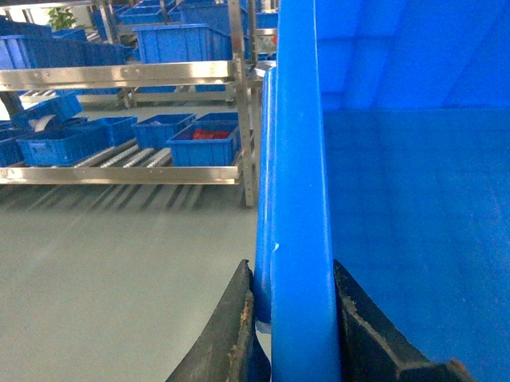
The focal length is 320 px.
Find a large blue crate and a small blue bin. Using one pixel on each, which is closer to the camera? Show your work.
Large blue crate: at (162, 43), depth ≈ 144.9 cm
Small blue bin: at (197, 153), depth ≈ 173.3 cm
Comparison: 144.9 < 173.3
Closer to the camera: large blue crate
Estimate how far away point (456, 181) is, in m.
0.27
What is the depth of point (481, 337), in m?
0.21
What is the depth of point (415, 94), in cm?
28.2
